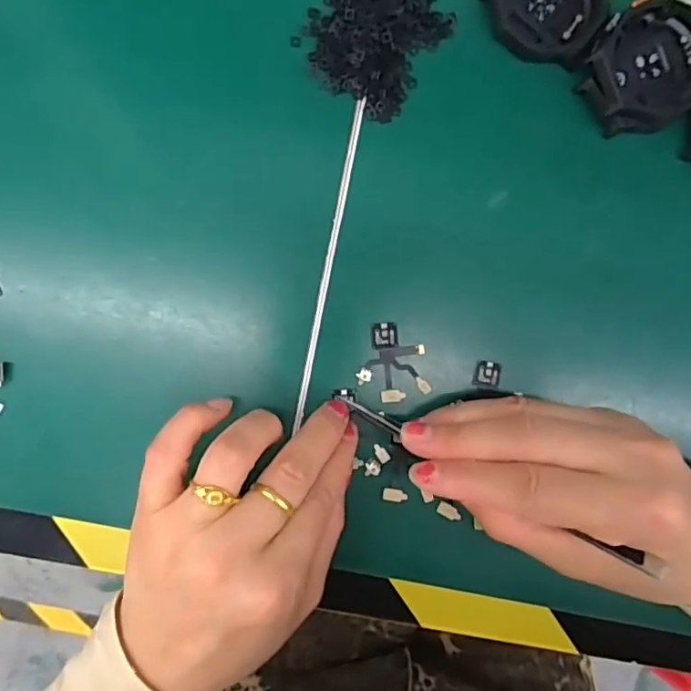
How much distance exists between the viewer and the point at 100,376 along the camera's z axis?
1.529ft

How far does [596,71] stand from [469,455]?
6.78 inches

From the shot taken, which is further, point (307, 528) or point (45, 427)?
point (45, 427)

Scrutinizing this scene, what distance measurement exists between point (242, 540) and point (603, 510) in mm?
122

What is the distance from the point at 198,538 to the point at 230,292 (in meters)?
0.358

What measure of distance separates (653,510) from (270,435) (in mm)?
131

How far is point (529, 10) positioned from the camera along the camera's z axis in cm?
26.1

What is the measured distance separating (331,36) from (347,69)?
17 millimetres

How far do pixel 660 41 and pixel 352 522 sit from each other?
0.824 feet

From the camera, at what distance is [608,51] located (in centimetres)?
24.6

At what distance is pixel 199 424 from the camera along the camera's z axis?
0.207m

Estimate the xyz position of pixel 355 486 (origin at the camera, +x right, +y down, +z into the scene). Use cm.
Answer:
(0.4, 6.3, 25.1)

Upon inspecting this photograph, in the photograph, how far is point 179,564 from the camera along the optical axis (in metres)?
0.197

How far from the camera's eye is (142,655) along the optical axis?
212 mm

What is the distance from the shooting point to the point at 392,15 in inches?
9.80

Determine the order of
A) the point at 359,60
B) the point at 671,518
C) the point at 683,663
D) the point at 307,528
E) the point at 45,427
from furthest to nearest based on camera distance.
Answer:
the point at 45,427, the point at 683,663, the point at 359,60, the point at 307,528, the point at 671,518

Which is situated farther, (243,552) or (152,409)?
(152,409)

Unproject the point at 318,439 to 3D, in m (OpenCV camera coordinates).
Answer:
(-0.011, 0.037, 0.222)

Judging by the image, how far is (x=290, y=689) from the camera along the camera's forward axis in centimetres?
39.1

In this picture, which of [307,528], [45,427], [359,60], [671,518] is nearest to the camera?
[671,518]

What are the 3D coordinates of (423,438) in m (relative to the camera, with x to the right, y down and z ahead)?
(0.030, 0.036, 0.222)

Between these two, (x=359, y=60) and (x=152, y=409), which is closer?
(x=359, y=60)

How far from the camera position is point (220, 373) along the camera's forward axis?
0.538m
